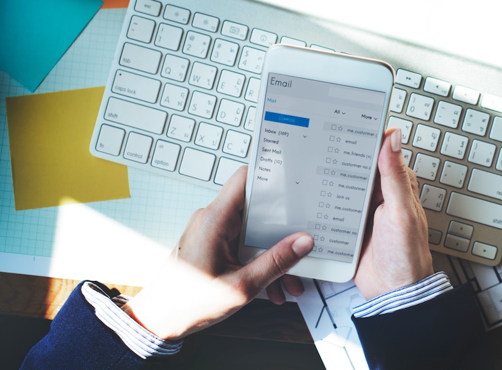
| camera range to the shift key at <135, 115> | 32 centimeters. |
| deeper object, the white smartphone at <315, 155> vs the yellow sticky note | The yellow sticky note. |
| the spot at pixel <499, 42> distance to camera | 32 centimeters. |
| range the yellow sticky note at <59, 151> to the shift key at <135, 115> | 6 centimeters. |
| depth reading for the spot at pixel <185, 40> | 32 centimeters. |
